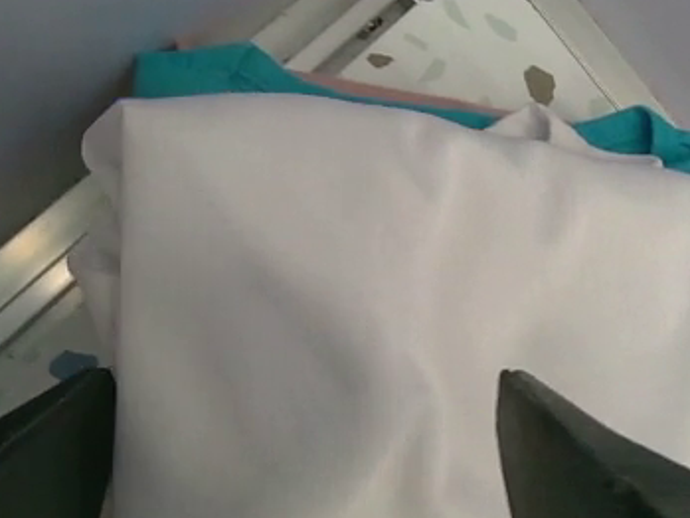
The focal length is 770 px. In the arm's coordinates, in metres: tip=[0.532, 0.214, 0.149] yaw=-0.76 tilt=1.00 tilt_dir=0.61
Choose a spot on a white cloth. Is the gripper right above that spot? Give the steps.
White cloth: at (315, 275)
Where the gripper would land: (298, 388)
Error right in the image ≈ 0.004 m
Error up in the image ≈ 0.023 m
Image right, in the arm's axes = (cos(yaw), sin(yaw)) = (cos(-0.76), sin(-0.76)) = (0.725, -0.689)
Image up, in the arm's axes = (-sin(yaw), cos(yaw)) = (0.689, 0.725)
Move = error right × image right + error up × image up = 0.004 × (0.725, -0.689) + 0.023 × (0.689, 0.725) = (0.019, 0.014) m
Target = tip + move = (0.532, 0.214) + (0.019, 0.014) = (0.551, 0.228) m
Length of the move = √(0.019² + 0.014²) = 0.024 m
Lined up (within 0.02 m)? 0.024 ≥ 0.02, so no
